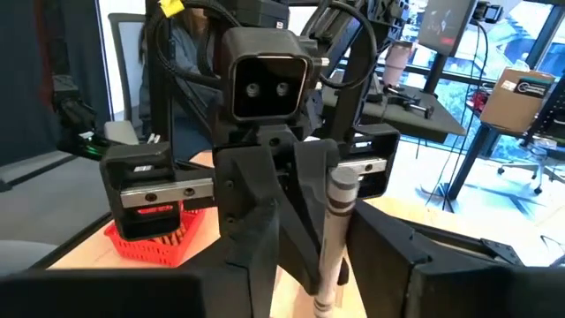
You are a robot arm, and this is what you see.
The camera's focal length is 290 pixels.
fingertips to the orange basket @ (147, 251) - 0.40 m
